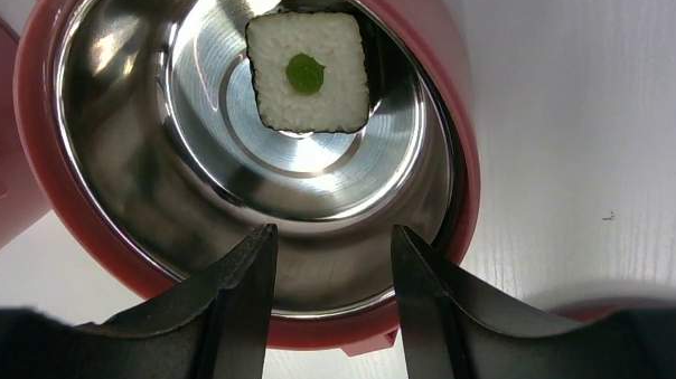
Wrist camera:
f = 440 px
How far must you still advance to be level with the white rice square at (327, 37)?
42 mm.

